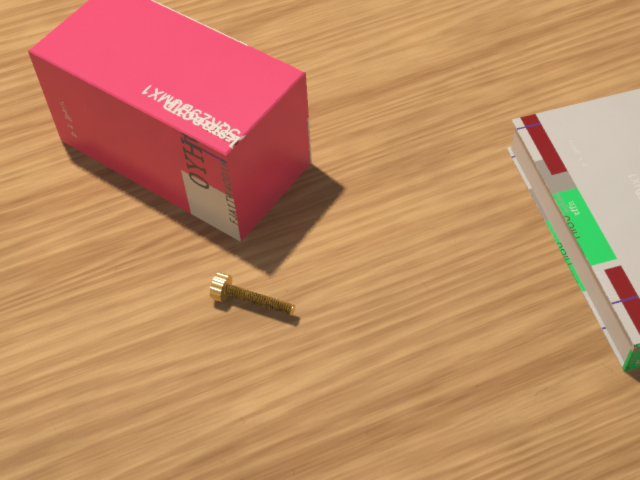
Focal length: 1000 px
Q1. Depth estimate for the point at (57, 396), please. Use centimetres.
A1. 48.0 centimeters

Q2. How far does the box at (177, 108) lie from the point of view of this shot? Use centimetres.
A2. 49.0 centimeters

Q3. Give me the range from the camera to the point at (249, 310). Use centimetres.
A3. 50.5 centimeters

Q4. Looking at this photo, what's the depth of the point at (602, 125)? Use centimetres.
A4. 53.7 centimeters

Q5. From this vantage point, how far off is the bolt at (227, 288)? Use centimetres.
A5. 50.2 centimeters

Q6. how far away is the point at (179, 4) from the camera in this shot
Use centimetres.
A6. 64.2 centimeters

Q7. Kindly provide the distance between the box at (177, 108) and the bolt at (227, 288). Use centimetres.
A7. 9.3 centimeters

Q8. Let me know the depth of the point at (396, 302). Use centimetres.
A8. 50.4 centimeters

